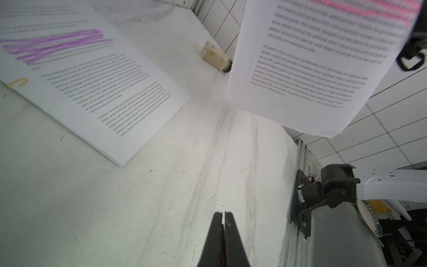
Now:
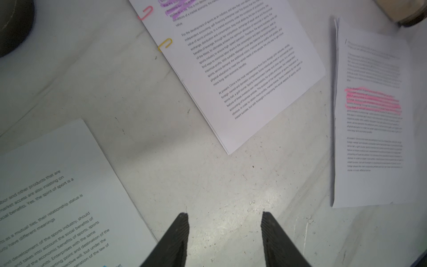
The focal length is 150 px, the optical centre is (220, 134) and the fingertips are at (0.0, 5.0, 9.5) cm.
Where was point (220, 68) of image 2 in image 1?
[95, 99]
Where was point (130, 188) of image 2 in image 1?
out of view
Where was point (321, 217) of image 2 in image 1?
[223, 192]
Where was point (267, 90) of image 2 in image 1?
[147, 111]
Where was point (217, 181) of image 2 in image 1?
[114, 195]
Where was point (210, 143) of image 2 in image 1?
[97, 162]
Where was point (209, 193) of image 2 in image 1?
[107, 209]
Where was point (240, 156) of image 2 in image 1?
[135, 165]
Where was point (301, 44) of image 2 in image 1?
[166, 81]
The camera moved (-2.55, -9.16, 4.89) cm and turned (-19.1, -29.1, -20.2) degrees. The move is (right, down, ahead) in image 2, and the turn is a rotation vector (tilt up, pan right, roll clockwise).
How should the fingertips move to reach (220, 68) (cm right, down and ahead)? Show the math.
Same point in image 1: (95, 99)
Lens distortion: small
Without the rotation = (95, 99) rotated by (19.1, 29.1, 20.2) degrees = (206, 27)
Parallax in y = 27 - 68 = -41 px
Pixels from centre = 27 - 134 = -107 px
Depth = (focal length · move down - pixels from centre · move ahead) / parallax = (150 · (-9.16) - (-107) · 4.89) / (-41) = (-1374 - (-523.23)) / (-41) = -850.77 / (-41) = 20.8 cm
Right of the camera ≈ 0.0 cm
Down from the camera ≈ -8.5 cm
Offset = (right, down, depth) - fingertips = (0.0, -8.5, 20.8) - (0.0, 5.0, 9.5) = (0.0, -13.5, 11.3) cm
Between the fingers? no
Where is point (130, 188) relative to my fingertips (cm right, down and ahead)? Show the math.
Same point in image 1: out of view, so can't triangulate
Depth by eye ≈ 17.0 cm
Right of the camera ≈ -10.3 cm
Down from the camera ≈ 5.8 cm
Offset = (right, down, depth) - fingertips = (-10.3, 5.8, 17.0) - (0.0, 5.0, 9.5) = (-10.3, 0.8, 7.5) cm
Between the fingers? no
